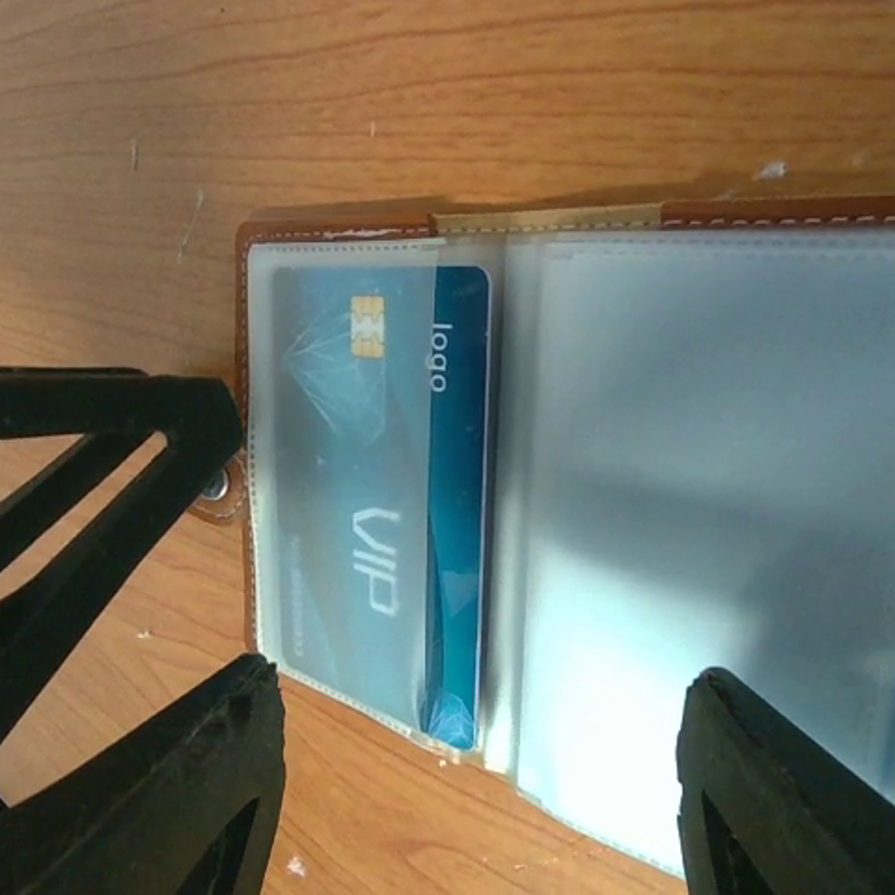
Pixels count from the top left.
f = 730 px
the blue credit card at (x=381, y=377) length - 8.5 centimetres.
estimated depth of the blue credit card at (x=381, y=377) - 13.1 centimetres.
